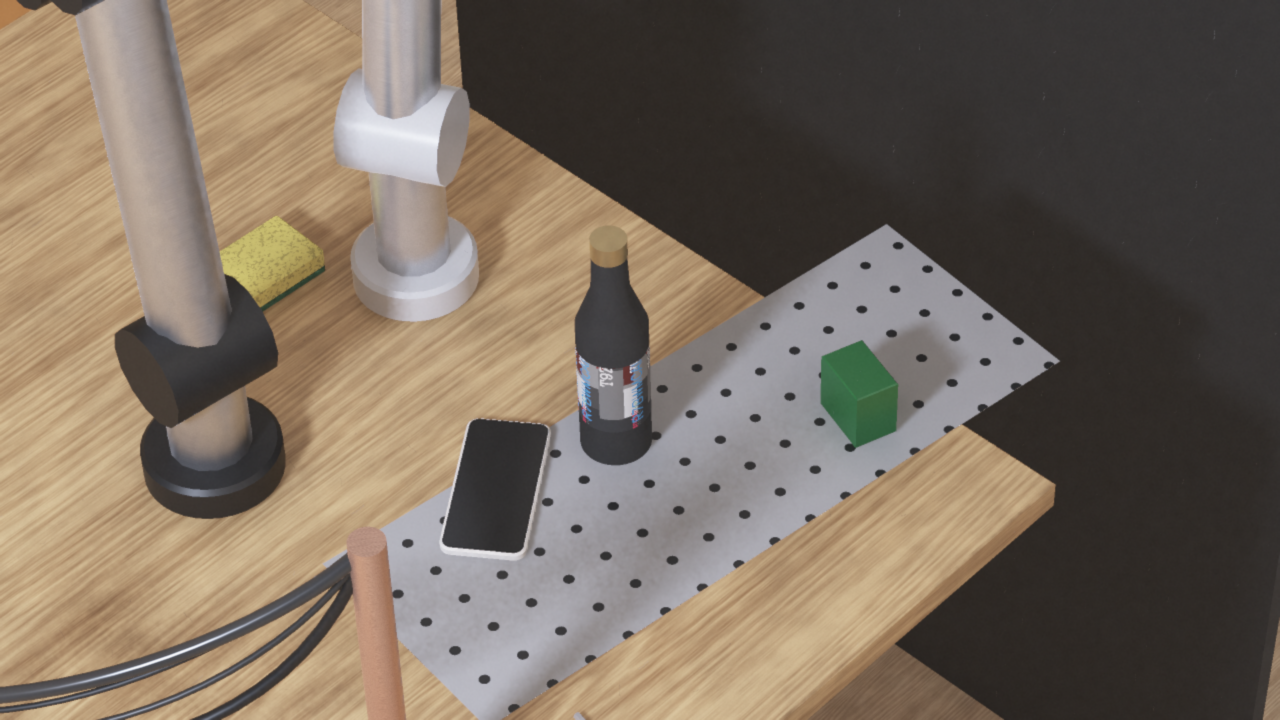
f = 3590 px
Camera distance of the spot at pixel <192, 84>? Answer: 3.30 meters
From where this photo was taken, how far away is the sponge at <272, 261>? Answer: 3.09 meters
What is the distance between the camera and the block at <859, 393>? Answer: 2.92 meters
